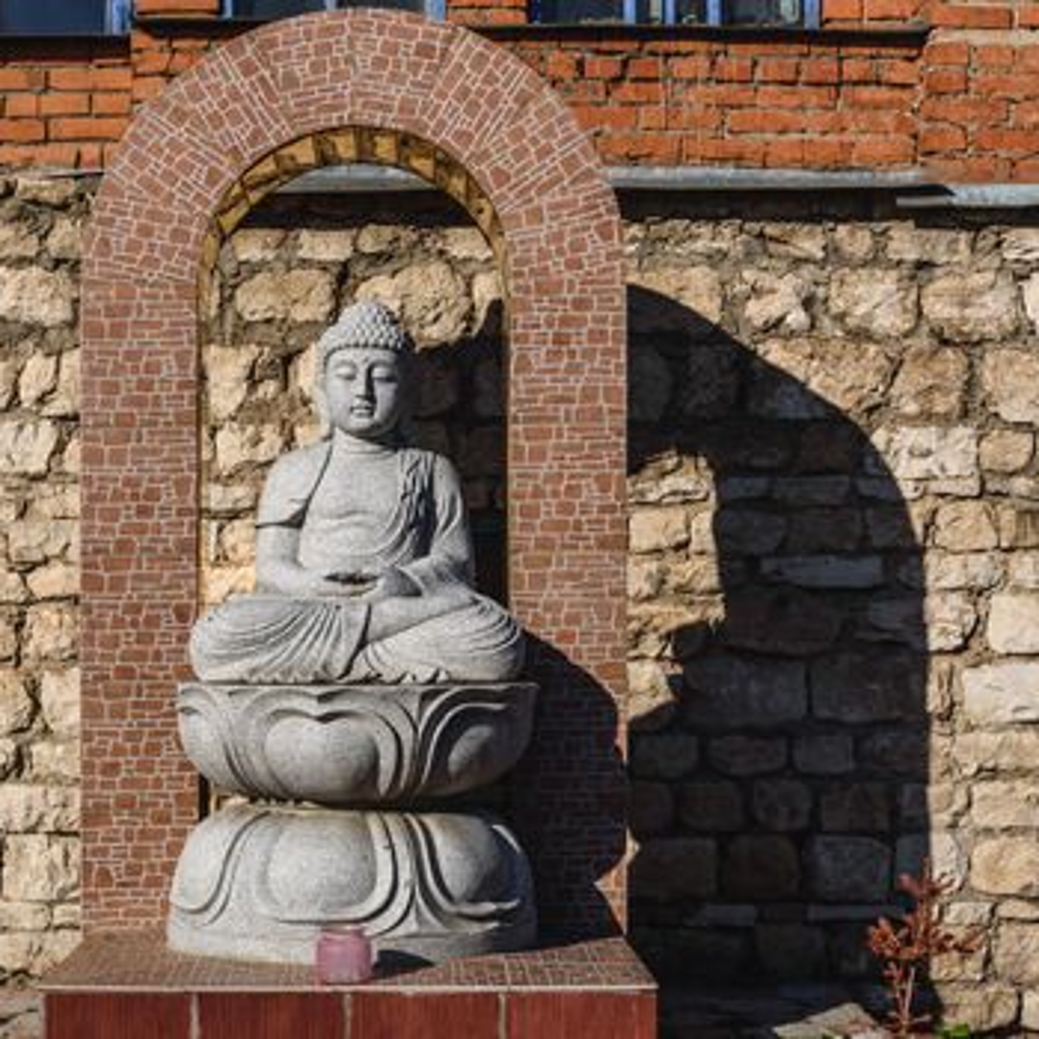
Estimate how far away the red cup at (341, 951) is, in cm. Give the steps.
Endpoints: (345, 923), (345, 984)
Actual span ≈ 17.5 cm
Apparent span = 984 - 923 = 61 px
Focal length ≈ 2030 px
Distance = focal length · actual span / apparent span = 2030 · 17.5 / 61 = 582.4 cm
